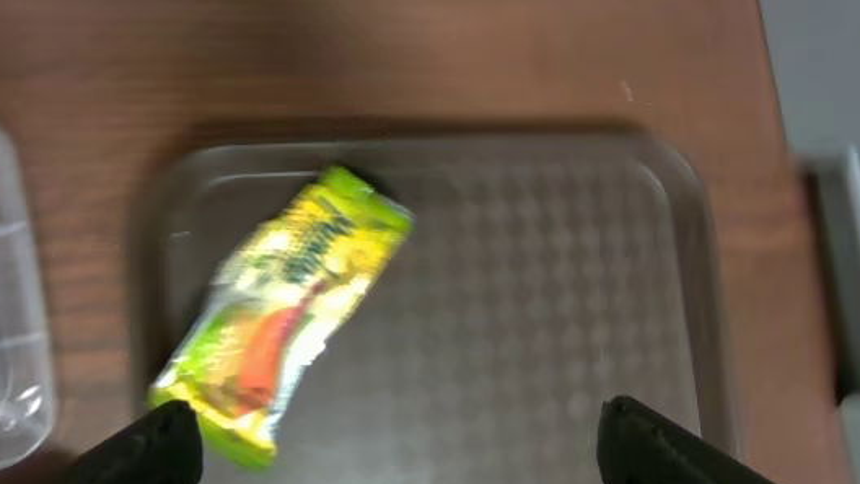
fingertips to the yellow-green snack wrapper along approach axis: 13.3 cm
end effector lateral offset to the yellow-green snack wrapper: Left by 4.4 cm
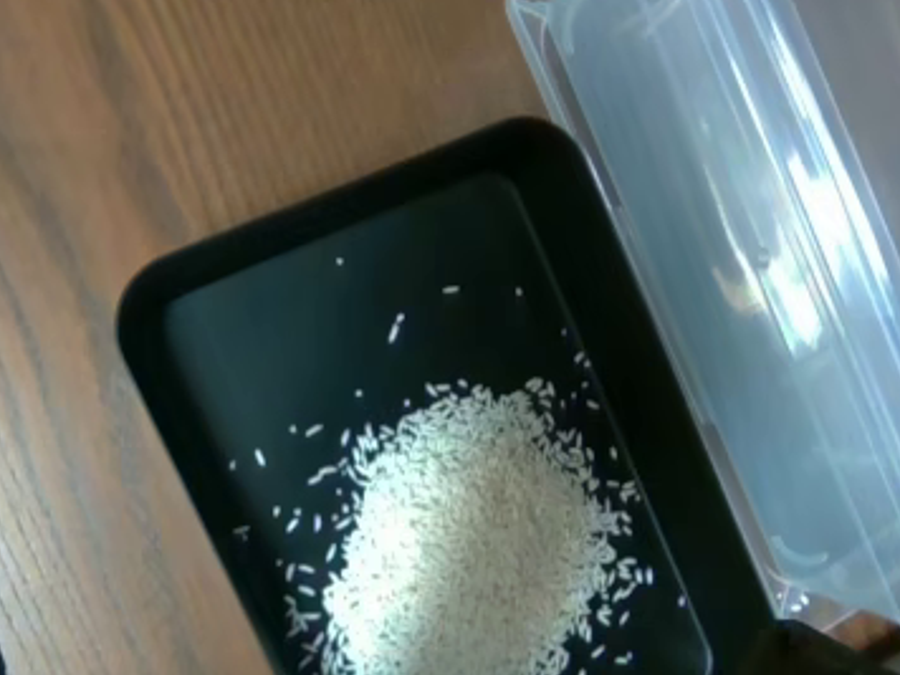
fingertips to the black tray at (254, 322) along approach axis: 21.8 cm
end effector lateral offset to the black tray: Left by 4.4 cm
